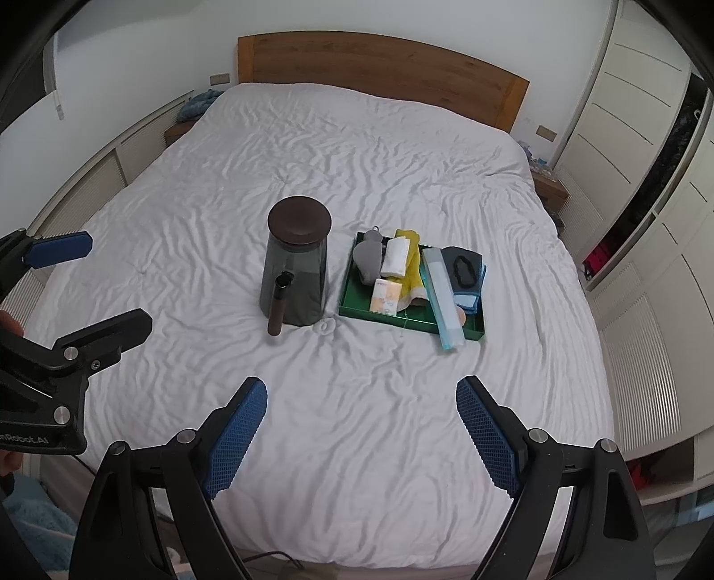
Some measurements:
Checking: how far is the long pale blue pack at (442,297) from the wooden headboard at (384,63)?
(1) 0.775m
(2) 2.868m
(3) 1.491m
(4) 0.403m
3

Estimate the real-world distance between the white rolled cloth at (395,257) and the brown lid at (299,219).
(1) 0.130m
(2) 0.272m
2

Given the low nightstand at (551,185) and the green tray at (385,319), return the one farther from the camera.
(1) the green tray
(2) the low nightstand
2

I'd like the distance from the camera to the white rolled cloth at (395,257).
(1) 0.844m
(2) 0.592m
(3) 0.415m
2

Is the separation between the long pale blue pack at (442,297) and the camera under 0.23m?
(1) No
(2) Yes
1

